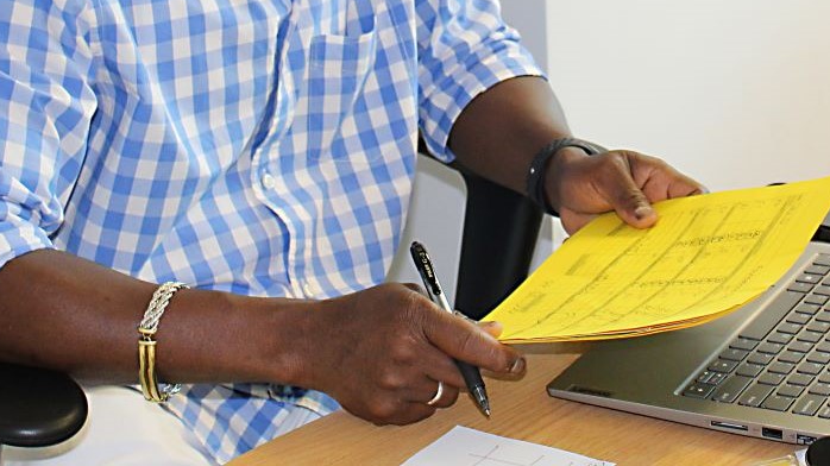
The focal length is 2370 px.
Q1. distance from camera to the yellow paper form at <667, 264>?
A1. About 161.9 cm.

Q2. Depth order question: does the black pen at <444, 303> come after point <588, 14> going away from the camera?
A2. No.

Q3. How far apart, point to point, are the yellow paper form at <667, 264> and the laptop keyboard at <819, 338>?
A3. About 11.6 cm.

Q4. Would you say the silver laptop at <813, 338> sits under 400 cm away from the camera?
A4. Yes.

